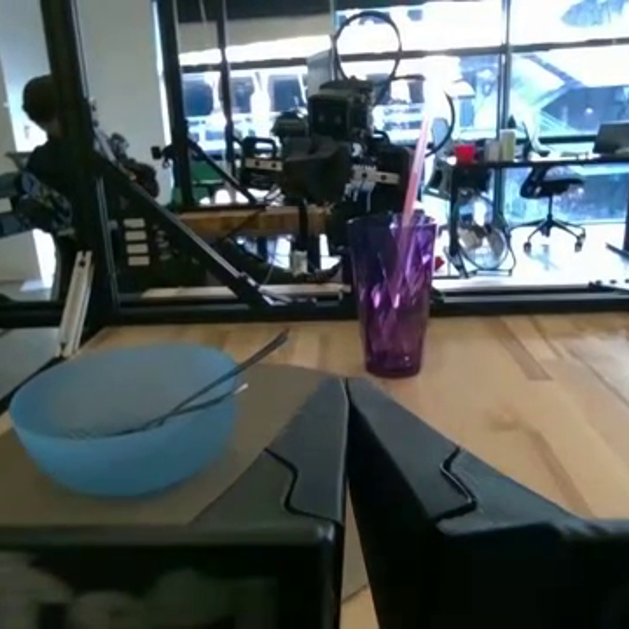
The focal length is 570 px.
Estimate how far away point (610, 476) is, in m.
0.41
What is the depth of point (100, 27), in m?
3.83
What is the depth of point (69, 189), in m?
0.73
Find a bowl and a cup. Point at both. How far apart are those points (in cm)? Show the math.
Bowl: at (112, 390), depth ≈ 49.5 cm
Cup: at (392, 245), depth ≈ 54.1 cm
Offset in the image plane ≈ 28.3 cm
Depth offset = 54.1 − 49.5 = 4.6 cm
Distance = √(offset in the image plane² + depth offset²) = √(28.3² + 4.6²) = 28.7 cm
